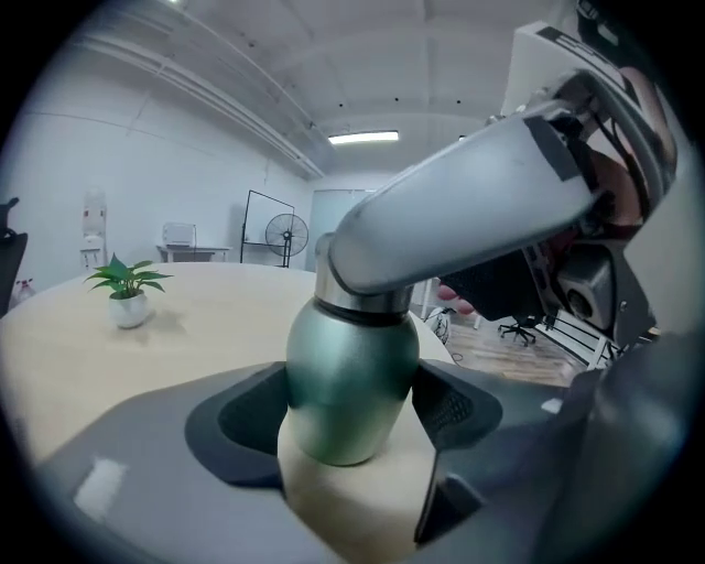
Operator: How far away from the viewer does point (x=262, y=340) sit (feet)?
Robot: 0.6 feet.
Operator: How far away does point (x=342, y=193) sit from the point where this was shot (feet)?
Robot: 12.0 feet.
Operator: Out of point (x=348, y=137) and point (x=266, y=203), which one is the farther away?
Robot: Point (x=266, y=203).
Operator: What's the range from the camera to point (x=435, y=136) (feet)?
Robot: 8.3 feet.
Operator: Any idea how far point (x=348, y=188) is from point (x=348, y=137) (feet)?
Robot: 4.5 feet.
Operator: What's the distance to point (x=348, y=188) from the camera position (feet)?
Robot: 11.8 feet.
